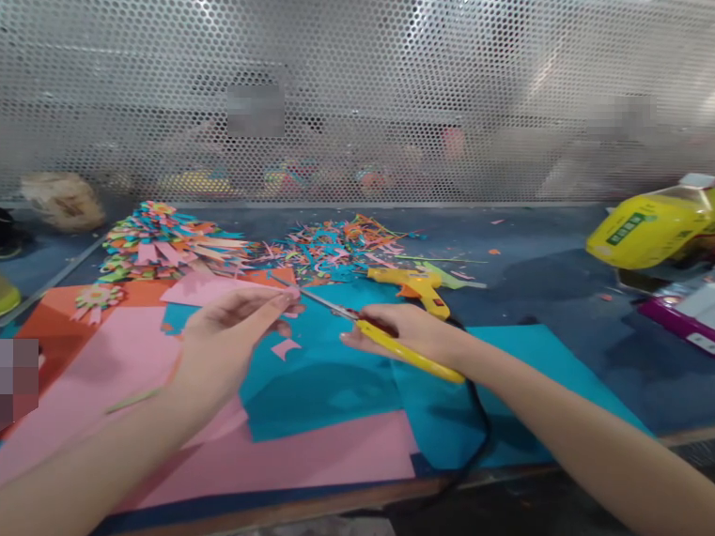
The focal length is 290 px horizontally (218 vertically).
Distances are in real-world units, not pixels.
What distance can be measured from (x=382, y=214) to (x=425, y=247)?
0.549ft

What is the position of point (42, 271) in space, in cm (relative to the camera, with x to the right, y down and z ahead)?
(-43.9, 0.6, 37.6)

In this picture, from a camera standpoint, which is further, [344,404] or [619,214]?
[619,214]

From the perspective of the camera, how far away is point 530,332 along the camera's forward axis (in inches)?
15.18

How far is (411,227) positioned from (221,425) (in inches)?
19.95

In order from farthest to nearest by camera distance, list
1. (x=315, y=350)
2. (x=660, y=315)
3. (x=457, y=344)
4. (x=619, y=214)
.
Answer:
(x=619, y=214), (x=660, y=315), (x=315, y=350), (x=457, y=344)

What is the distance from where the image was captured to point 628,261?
0.56m

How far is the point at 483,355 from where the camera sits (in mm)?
246

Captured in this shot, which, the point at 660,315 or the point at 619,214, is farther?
the point at 619,214

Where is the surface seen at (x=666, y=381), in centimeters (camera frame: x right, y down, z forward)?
(32.2, 15.5, 35.3)

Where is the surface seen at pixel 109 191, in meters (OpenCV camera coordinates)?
(-0.503, -0.204, 0.541)

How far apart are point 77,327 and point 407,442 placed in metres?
0.36

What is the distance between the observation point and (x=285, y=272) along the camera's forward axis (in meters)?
0.42

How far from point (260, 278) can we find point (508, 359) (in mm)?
305

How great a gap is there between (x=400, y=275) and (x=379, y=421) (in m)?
0.22

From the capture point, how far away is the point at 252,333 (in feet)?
0.71

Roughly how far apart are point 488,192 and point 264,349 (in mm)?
765

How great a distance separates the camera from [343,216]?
61.9 centimetres

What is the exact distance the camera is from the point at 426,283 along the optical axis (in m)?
0.42

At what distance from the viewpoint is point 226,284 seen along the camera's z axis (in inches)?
14.88

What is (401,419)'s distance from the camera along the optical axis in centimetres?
27.0

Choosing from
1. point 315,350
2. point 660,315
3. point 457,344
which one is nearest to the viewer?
point 457,344
